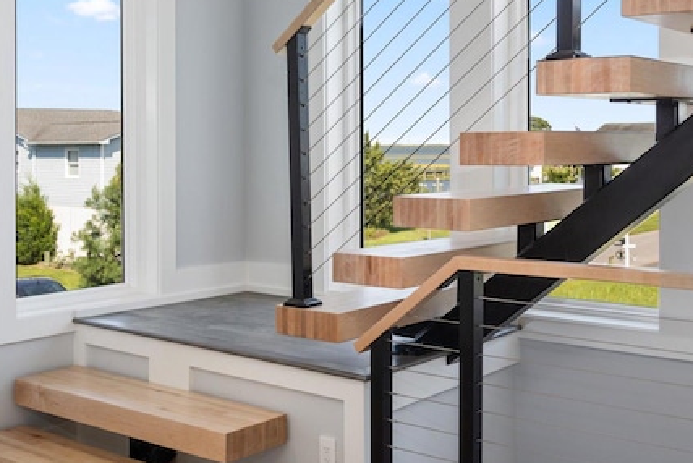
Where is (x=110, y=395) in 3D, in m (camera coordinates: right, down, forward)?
(-0.85, 0.59, 3.61)

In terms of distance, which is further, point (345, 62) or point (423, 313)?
point (345, 62)

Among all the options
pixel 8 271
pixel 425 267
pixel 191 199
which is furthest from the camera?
pixel 191 199

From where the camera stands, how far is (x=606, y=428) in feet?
11.9

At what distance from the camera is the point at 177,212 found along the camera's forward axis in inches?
177

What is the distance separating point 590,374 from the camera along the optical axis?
3.61m

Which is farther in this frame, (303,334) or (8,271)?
(8,271)

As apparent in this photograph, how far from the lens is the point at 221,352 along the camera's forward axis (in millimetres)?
3490

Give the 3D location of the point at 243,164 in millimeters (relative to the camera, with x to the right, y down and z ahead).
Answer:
(-494, -324, 4776)

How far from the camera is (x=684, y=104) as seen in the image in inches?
111

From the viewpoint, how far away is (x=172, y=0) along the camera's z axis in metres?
4.39

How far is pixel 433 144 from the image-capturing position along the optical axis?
13.5 feet

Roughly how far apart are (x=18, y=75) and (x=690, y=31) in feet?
8.76

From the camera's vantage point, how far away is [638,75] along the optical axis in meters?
2.32

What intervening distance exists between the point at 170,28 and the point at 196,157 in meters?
0.59

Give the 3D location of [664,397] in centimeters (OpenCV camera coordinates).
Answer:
(112, 59, 343)

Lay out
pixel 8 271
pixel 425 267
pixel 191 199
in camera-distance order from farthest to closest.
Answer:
pixel 191 199, pixel 8 271, pixel 425 267

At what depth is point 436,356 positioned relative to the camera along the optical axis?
322 centimetres

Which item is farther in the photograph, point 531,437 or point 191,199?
point 191,199

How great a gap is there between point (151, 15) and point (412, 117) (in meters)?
1.24

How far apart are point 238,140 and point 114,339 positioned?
48.8 inches

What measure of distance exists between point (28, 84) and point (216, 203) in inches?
39.5

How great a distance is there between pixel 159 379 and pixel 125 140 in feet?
3.94
